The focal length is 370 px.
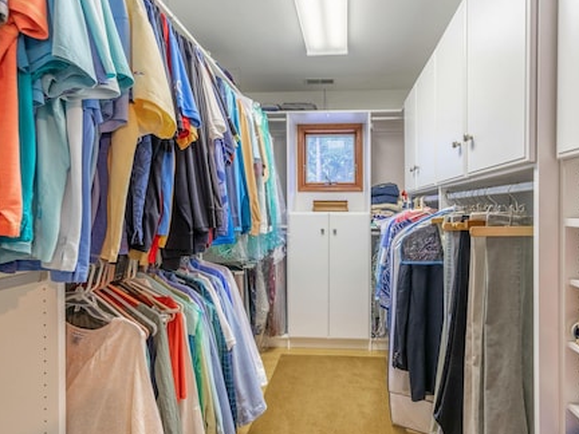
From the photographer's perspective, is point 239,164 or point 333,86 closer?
point 239,164

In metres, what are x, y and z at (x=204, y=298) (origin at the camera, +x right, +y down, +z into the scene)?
(-0.36, 0.35, 1.63)

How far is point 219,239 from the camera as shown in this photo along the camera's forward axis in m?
1.66

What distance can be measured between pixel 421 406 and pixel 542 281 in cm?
123

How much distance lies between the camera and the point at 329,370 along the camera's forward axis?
279 centimetres

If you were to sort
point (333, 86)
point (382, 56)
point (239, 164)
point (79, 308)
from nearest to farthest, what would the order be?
point (79, 308)
point (239, 164)
point (382, 56)
point (333, 86)

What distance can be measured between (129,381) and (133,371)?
3cm

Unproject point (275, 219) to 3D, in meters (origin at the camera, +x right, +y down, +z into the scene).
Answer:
(-0.09, 0.01, 2.62)

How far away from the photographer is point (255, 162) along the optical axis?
2151mm

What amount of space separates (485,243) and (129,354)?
3.71 ft

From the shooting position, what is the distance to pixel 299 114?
3.26 m

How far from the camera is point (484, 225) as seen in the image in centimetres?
124

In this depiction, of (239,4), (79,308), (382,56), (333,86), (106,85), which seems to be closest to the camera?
(106,85)

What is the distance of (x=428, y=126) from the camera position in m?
2.15

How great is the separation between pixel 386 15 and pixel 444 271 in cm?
162

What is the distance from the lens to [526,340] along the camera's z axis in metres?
1.11

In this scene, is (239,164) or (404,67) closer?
(239,164)

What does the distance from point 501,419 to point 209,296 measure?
3.87 feet

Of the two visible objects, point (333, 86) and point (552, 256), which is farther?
point (333, 86)

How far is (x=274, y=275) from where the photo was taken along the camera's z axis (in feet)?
10.5

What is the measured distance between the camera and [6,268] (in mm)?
813

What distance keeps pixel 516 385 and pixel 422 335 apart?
0.58 m

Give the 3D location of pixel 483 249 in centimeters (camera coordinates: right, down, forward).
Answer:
(64, 11, 114)
